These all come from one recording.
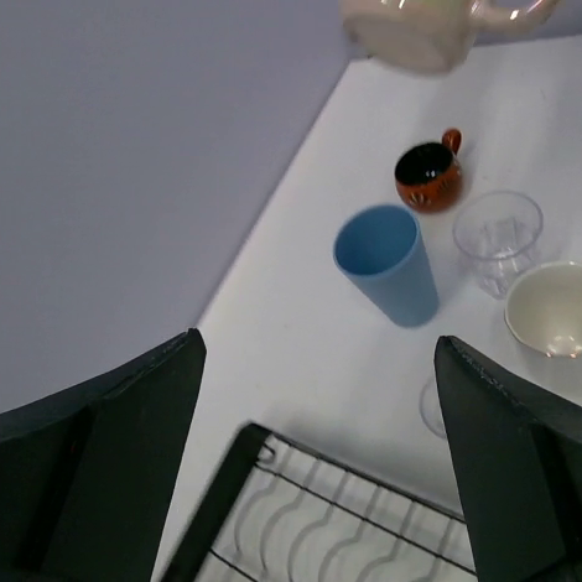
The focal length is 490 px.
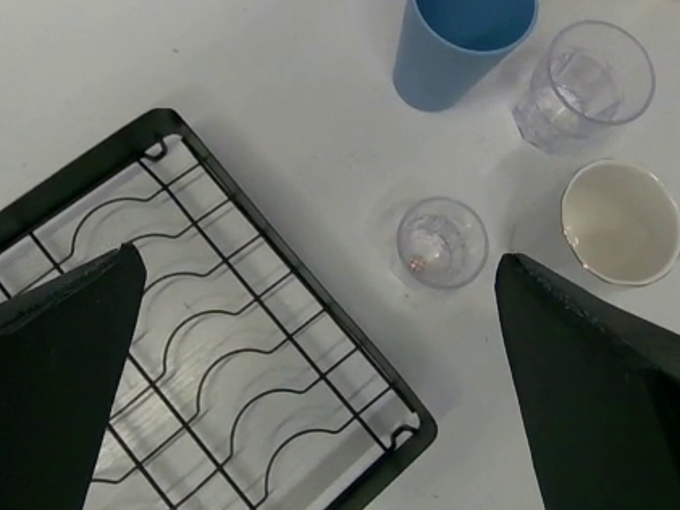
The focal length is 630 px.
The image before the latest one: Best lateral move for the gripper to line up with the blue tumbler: right.
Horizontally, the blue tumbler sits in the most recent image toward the right.
